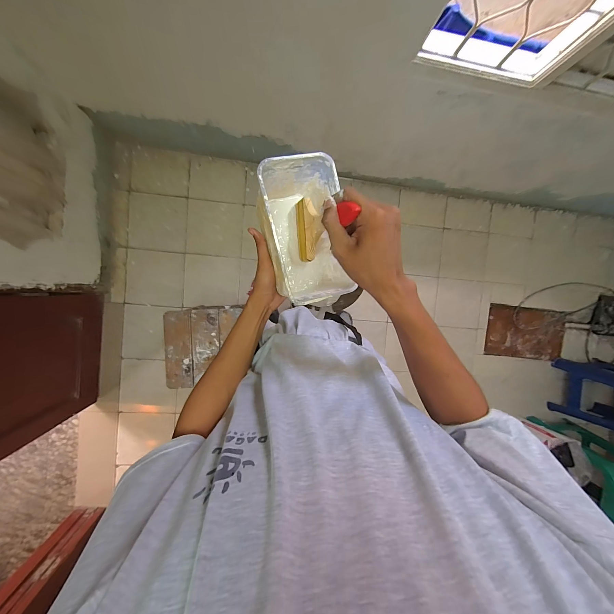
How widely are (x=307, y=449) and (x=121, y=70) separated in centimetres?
147.5

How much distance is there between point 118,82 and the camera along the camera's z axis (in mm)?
1037

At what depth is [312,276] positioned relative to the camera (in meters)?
0.489

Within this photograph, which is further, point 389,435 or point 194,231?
point 194,231

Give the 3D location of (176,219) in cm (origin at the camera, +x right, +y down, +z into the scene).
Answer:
(-72.9, -48.7, 145.8)

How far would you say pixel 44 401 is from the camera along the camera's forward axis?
1117 millimetres

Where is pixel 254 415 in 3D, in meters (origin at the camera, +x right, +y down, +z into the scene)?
(-0.060, 0.124, 0.299)

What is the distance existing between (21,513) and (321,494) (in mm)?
2375

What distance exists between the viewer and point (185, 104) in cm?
108.9

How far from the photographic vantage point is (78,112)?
1.154 metres

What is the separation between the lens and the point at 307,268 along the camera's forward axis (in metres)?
0.486

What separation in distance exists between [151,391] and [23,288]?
854mm

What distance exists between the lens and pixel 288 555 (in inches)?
6.24

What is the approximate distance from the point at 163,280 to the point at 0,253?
637mm

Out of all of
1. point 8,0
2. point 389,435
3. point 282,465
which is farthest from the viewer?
point 8,0

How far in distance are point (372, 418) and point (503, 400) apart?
6.534 ft

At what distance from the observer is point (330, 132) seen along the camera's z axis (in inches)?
45.09

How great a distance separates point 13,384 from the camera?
100.6 cm

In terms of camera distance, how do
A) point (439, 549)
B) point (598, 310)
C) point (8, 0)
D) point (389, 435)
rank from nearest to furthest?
point (439, 549)
point (389, 435)
point (8, 0)
point (598, 310)

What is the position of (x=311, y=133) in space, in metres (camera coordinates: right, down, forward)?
(0.021, -0.782, 1.181)

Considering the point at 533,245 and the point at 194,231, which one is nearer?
the point at 194,231

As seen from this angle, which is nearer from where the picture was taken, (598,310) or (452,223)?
(452,223)

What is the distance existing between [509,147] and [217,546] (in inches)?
62.06
